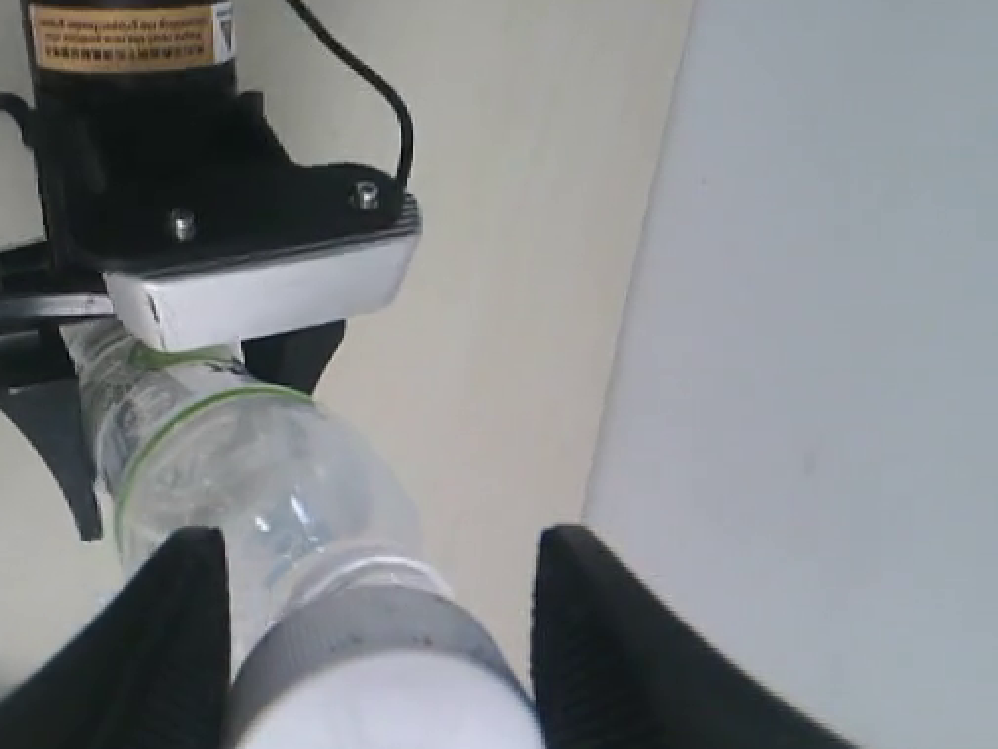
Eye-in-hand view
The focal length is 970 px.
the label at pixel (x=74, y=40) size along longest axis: 5 cm
